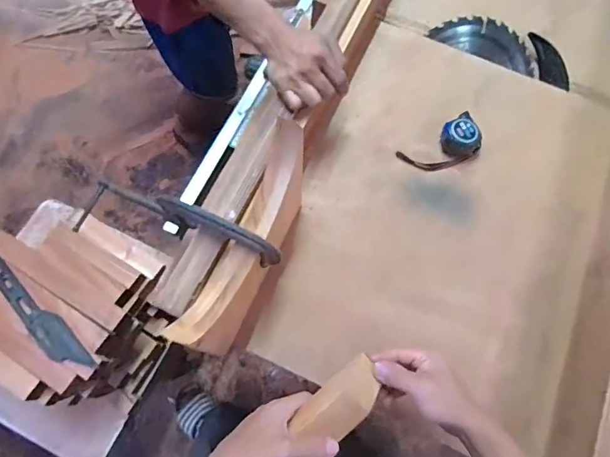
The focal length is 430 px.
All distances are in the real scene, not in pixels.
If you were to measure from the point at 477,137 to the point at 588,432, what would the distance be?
43.5cm

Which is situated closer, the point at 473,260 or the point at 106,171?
the point at 473,260

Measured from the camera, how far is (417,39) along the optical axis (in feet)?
2.63

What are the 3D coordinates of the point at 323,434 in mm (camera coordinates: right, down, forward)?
(20, 225, 472)

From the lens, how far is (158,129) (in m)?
1.79

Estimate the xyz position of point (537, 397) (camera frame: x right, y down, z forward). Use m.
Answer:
(0.315, 0.230, 0.585)

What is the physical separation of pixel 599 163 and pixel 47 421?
1273 mm

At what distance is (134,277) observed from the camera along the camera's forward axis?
888mm

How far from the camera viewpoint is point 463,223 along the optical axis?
27.69 inches

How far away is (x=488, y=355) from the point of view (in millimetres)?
616

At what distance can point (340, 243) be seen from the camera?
26.18 inches

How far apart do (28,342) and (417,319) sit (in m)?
0.70

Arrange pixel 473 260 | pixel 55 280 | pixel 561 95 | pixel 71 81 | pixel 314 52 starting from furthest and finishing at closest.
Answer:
pixel 71 81 → pixel 55 280 → pixel 561 95 → pixel 473 260 → pixel 314 52

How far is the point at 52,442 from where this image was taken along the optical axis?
39.92 inches

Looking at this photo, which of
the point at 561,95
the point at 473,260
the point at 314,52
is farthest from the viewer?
the point at 561,95

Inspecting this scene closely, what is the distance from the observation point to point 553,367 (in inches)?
23.86

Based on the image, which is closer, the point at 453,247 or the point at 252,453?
the point at 252,453

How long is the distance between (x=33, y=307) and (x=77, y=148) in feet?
3.84

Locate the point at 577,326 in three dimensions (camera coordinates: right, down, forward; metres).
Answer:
(0.393, 0.141, 0.623)

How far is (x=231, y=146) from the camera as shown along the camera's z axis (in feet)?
2.46

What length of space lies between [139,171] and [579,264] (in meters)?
1.58

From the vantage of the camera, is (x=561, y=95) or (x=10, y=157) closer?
(x=561, y=95)

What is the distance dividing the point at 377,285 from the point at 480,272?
16.5 cm
